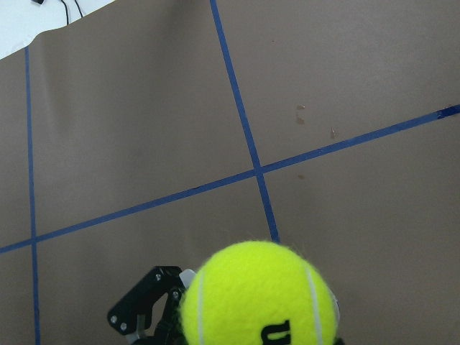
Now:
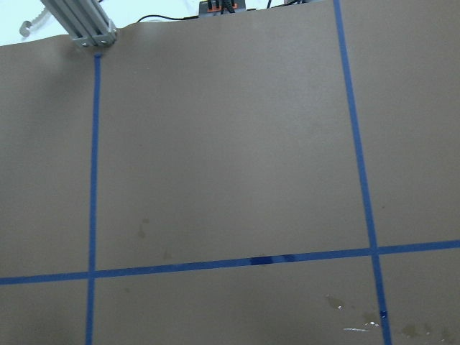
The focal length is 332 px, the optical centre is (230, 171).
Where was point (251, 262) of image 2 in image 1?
[435, 118]
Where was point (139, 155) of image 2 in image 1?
[275, 50]
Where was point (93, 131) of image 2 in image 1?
[222, 43]
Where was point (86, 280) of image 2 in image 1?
[252, 179]
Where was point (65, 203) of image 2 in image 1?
[212, 114]
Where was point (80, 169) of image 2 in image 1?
[218, 80]
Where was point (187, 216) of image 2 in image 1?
[344, 92]
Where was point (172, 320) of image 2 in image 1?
[357, 197]
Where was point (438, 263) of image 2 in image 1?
out of view
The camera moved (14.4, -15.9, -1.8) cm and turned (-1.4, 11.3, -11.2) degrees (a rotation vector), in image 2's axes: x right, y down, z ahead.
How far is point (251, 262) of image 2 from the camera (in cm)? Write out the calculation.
Match in image 1: (435, 118)
Lens distortion: small
Corrected for the turn = (435, 118) rotated by (1.4, -11.3, 11.2) degrees = (360, 146)
Parallax in y = 146 - 262 = -116 px
Pixels from centre = 146 - 171 = -25 px
Depth = (focal length · move down - pixels from centre · move ahead) / parallax = (332 · (-15.9) - (-25) · (-1.8)) / (-116) = (-5278.8 - 45) / (-116) = -5323.8 / (-116) = 45.9 cm
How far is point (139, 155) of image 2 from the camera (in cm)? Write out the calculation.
Match in image 1: (275, 50)
Lens distortion: small
Corrected for the turn = (275, 50) rotated by (1.4, -11.3, 11.2) degrees = (233, 47)
Parallax in y = 47 - 155 = -108 px
Pixels from centre = 47 - 171 = -124 px
Depth = (focal length · move down - pixels from centre · move ahead) / parallax = (332 · (-15.9) - (-124) · (-1.8)) / (-108) = (-5278.8 - 223.2) / (-108) = -5502 / (-108) = 50.9 cm
